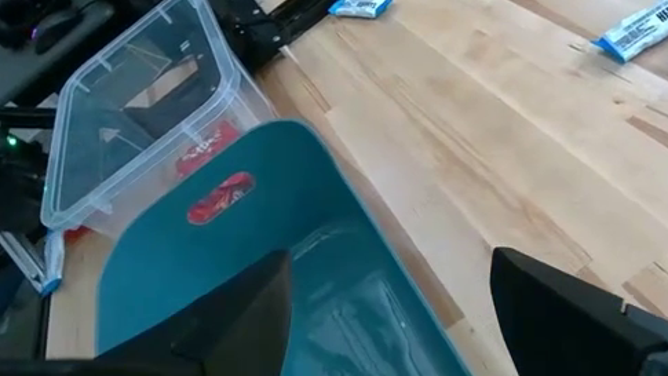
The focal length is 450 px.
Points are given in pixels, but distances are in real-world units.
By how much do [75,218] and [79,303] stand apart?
0.797ft

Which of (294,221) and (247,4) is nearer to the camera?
(294,221)

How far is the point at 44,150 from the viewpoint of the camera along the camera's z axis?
22.65 inches

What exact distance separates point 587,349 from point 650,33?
0.364m

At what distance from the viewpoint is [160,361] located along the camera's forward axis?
0.057 metres

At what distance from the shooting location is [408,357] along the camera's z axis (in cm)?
30.3

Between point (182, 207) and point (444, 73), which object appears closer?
point (182, 207)

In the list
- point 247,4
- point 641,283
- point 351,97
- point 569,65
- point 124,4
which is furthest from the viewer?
point 124,4

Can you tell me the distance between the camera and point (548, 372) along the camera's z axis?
3.09 inches

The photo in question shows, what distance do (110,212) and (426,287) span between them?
244mm

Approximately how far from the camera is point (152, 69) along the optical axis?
1.778 feet

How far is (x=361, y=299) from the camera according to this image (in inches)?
13.60

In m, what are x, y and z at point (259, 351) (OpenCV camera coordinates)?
(-0.013, 0.029, 0.081)

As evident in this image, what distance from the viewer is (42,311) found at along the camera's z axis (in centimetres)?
55.9

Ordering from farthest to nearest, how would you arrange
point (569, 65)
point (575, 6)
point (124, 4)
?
point (124, 4)
point (575, 6)
point (569, 65)

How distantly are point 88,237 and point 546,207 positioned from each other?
557 millimetres

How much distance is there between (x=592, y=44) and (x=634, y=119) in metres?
0.089

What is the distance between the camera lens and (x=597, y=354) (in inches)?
2.54

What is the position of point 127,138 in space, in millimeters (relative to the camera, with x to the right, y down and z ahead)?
(-243, -58, 539)

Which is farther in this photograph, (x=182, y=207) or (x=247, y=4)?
(x=247, y=4)

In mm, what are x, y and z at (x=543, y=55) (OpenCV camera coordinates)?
(187, -118, 390)

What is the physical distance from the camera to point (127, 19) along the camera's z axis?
0.959 metres

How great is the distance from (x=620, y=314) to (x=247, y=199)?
31.3 centimetres
